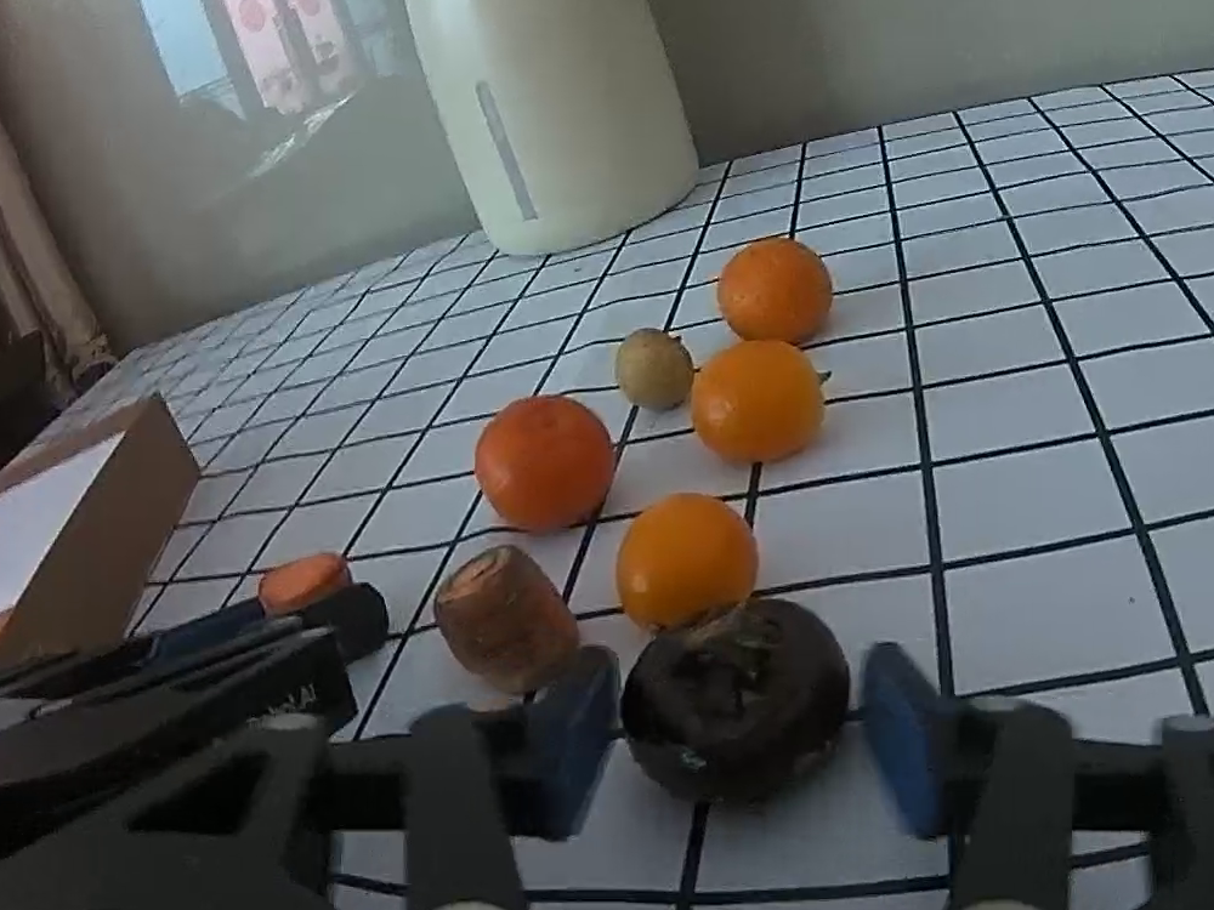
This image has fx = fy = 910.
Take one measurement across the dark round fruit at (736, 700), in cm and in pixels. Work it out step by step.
Physical size ≈ 3.0 cm
Edge pixels: (704, 622), (775, 794)
Size in the image = √((775 - 704)² + (794 - 622)²) = 186 px
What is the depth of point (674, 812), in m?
0.162
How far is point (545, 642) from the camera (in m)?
0.198
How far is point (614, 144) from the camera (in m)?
0.458
